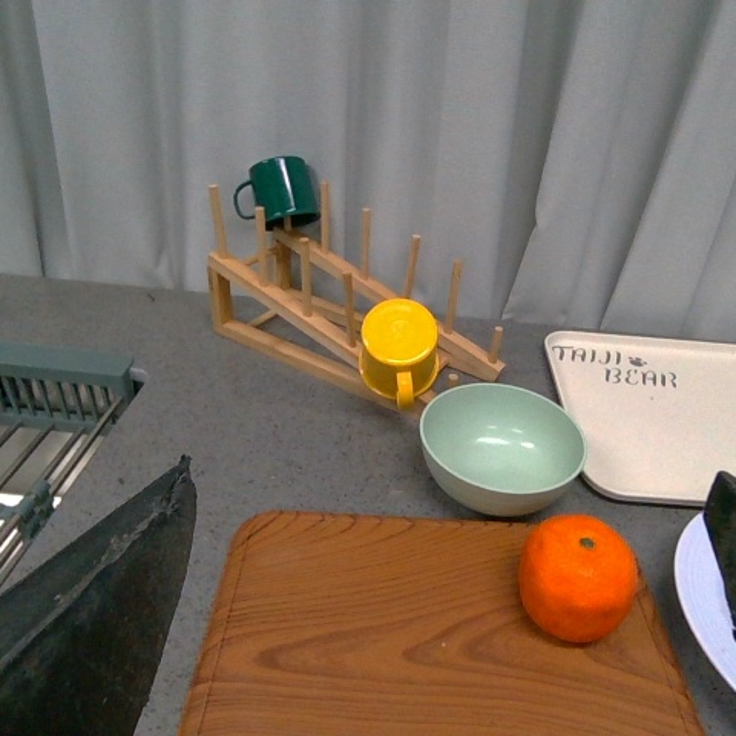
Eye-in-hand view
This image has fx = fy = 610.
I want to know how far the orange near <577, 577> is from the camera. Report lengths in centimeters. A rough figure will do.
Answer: 37 cm, roughly.
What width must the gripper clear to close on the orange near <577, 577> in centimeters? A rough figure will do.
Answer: Around 7 cm across.
